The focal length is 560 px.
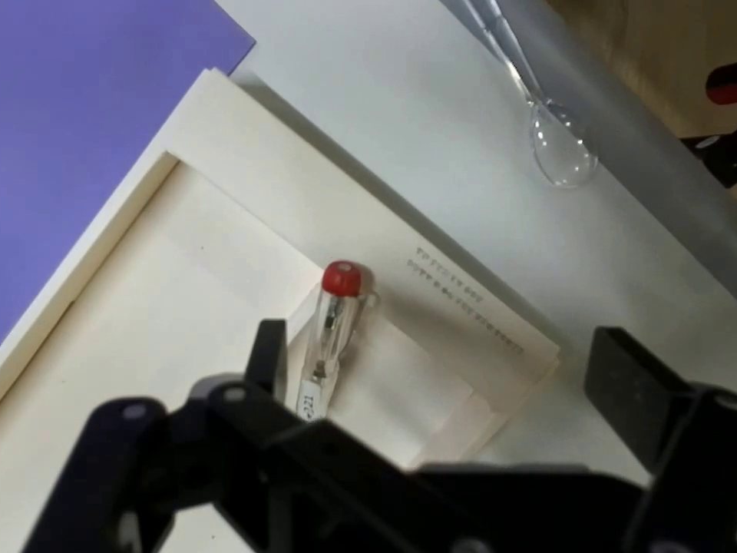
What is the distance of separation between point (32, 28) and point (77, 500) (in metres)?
0.22

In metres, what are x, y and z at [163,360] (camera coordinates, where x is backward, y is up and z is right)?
(-0.250, -0.038, -0.093)

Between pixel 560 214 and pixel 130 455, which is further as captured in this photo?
pixel 560 214

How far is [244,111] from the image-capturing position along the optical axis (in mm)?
213

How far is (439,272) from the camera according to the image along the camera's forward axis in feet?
0.75

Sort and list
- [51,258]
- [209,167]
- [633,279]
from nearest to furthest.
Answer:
[209,167]
[51,258]
[633,279]

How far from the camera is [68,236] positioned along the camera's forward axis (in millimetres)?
241

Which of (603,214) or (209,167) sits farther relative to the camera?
(603,214)

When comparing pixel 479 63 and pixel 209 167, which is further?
pixel 479 63

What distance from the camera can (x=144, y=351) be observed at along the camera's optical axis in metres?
0.25

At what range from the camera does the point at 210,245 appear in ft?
0.80

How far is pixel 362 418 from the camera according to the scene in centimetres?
26.0

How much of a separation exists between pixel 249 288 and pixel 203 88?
0.281ft

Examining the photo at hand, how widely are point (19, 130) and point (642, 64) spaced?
1017 millimetres

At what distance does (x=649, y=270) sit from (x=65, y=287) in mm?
259

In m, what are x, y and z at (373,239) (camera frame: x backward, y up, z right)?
(-0.226, 0.015, 0.002)

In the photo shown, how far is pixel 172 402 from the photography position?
0.832ft

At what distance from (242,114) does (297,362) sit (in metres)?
0.11

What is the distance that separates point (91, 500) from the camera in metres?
0.08

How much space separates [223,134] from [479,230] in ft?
0.39

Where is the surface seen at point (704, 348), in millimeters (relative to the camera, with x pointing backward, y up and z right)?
(-277, -34, 159)

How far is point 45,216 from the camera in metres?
0.24

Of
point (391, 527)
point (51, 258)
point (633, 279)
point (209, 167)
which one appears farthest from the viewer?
point (633, 279)
